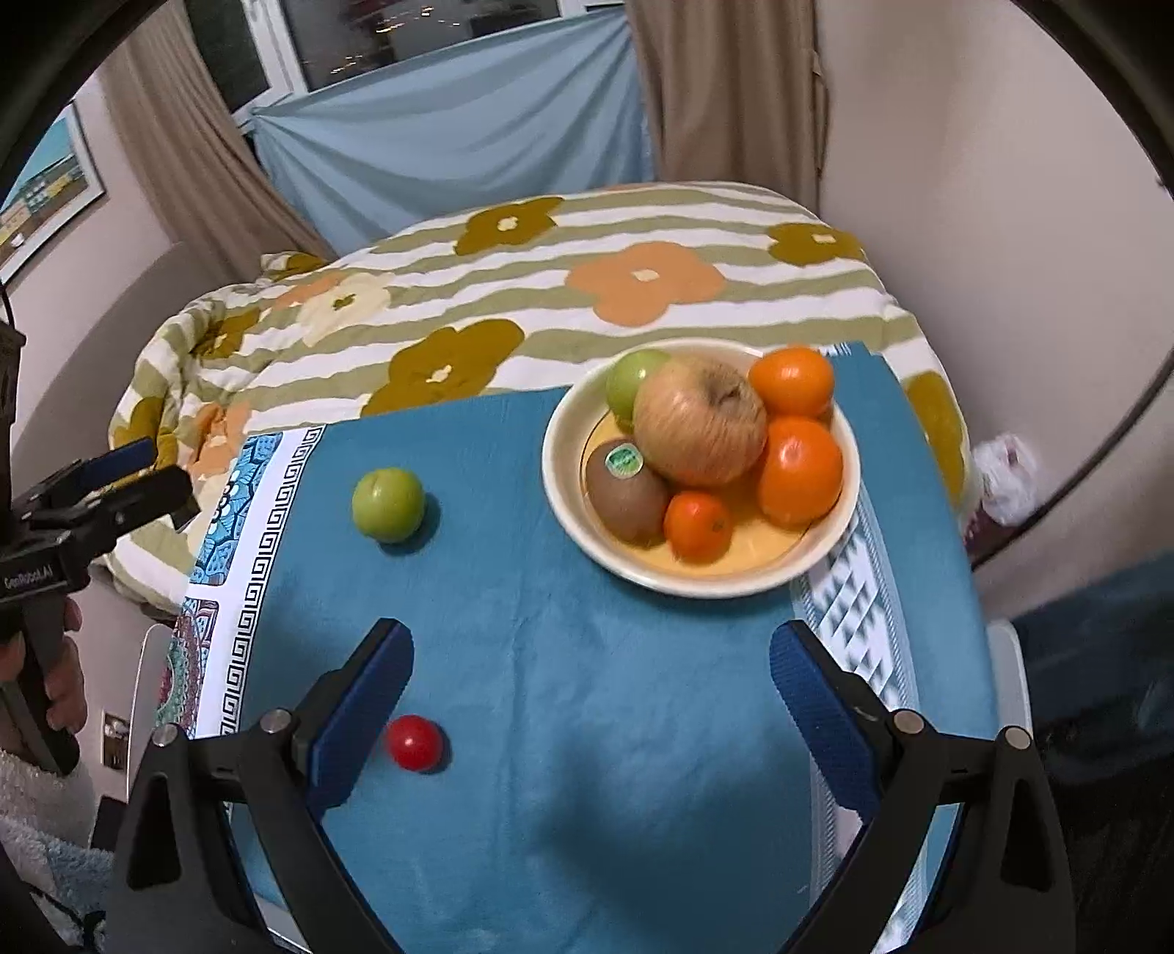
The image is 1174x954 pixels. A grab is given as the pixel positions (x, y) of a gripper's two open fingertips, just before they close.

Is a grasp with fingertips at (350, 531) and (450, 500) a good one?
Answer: Yes

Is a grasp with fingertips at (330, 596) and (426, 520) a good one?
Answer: No

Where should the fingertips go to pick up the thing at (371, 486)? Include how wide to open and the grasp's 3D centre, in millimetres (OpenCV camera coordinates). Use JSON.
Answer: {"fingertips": [[361, 552], [436, 478]], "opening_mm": 75, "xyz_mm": [-132, 8, 295]}

